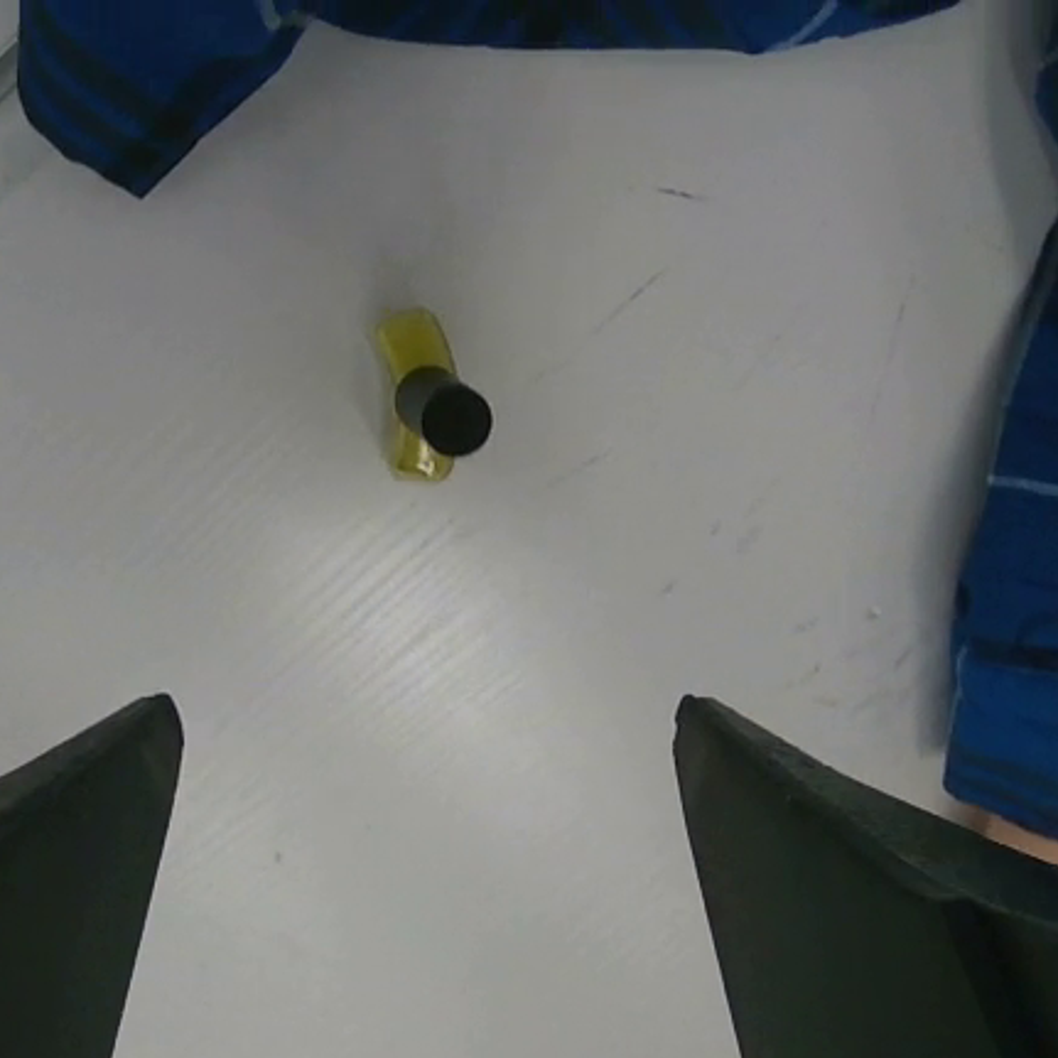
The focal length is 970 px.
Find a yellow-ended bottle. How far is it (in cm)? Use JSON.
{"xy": [443, 418], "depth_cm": 18.7}
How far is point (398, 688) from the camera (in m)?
0.274
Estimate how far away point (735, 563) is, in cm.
27.7
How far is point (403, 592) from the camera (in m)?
0.265
